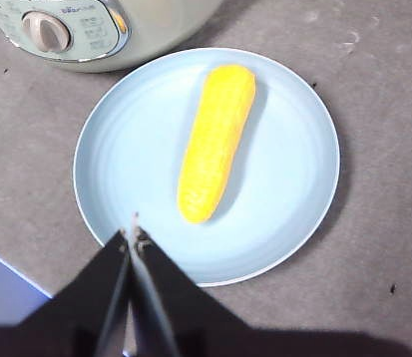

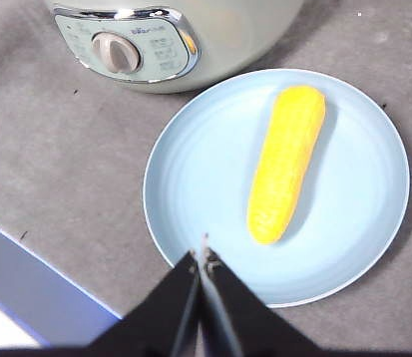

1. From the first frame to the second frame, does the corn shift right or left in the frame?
right
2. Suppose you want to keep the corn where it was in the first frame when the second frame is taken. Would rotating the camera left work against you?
yes
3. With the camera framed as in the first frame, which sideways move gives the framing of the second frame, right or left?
left
